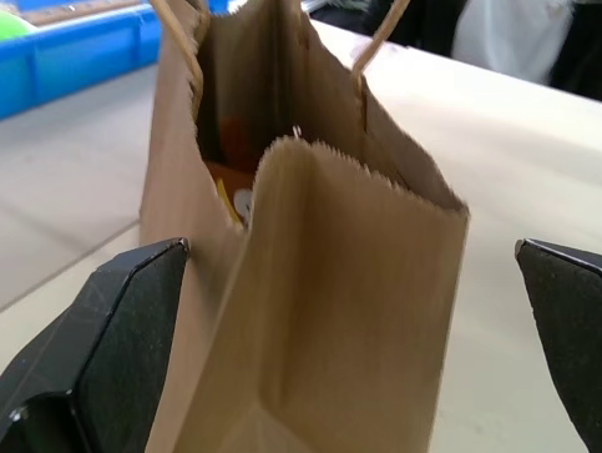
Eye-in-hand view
which one closer to camera, the spot at pixel column 80, row 317 or the spot at pixel column 264, row 100?
the spot at pixel column 80, row 317
which one closer to camera, the spot at pixel column 287, row 388 or the spot at pixel column 61, row 241?
the spot at pixel column 287, row 388
which one closer to camera, the spot at pixel column 9, row 398 or the spot at pixel column 581, row 82?
the spot at pixel column 9, row 398
What distance separates the spot at pixel column 61, row 241 from the spot at pixel column 80, row 317?
258 millimeters
Where along the depth axis is the spot at pixel column 440, row 308, counting from the camera?
112 millimeters
How far from the spot at pixel column 440, row 308 is the spot at pixel column 287, row 388?
54 millimeters
